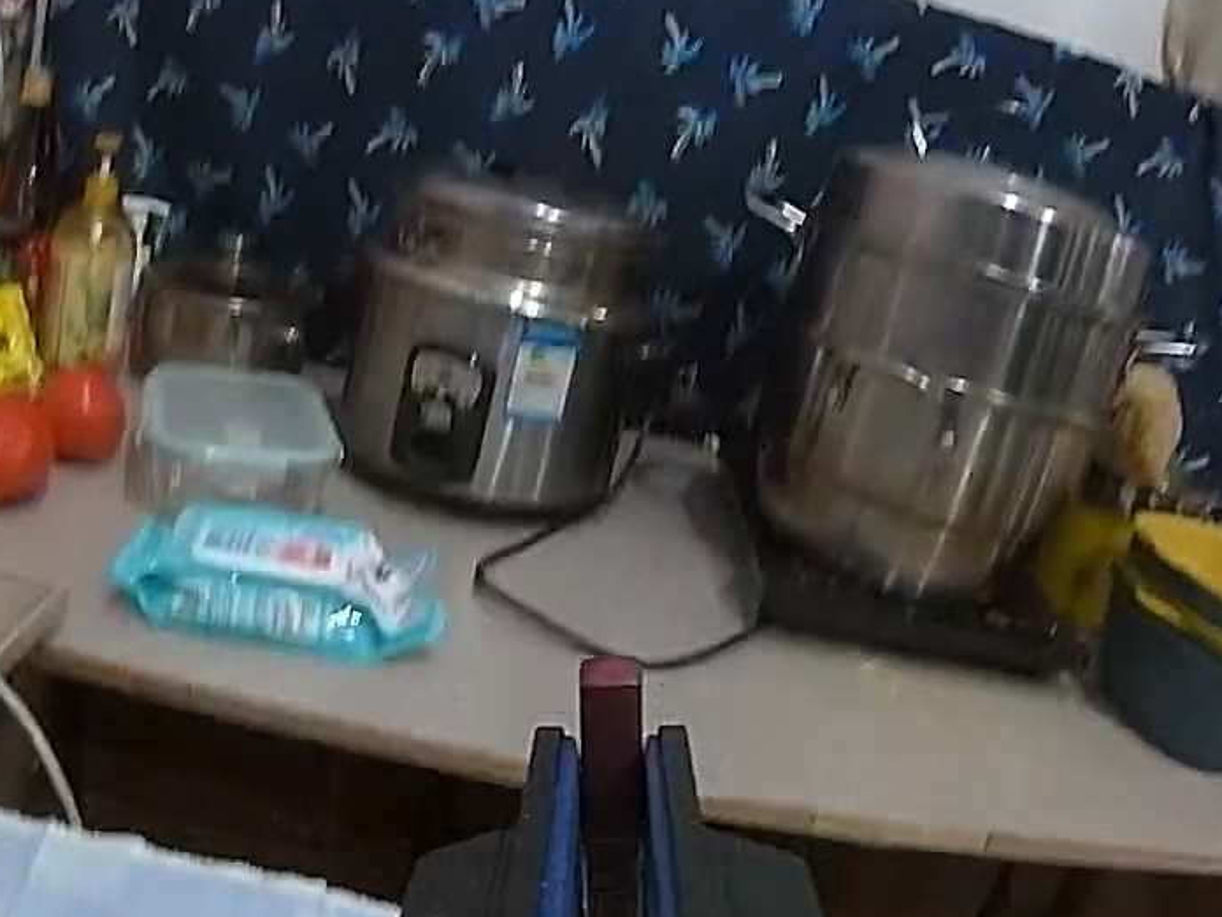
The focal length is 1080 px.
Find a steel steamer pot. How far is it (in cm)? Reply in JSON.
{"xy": [961, 373], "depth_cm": 75.3}
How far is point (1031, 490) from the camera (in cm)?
80.5
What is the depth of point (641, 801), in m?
0.118
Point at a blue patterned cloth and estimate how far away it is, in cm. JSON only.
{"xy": [610, 57], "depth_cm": 101.9}
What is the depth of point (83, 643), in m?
0.559
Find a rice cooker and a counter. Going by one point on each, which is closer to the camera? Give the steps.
Rice cooker: pixel (495, 373), depth ≈ 81.9 cm
Counter: pixel (961, 742), depth ≈ 70.8 cm
Comparison: 70.8 < 81.9
Closer to the camera: counter
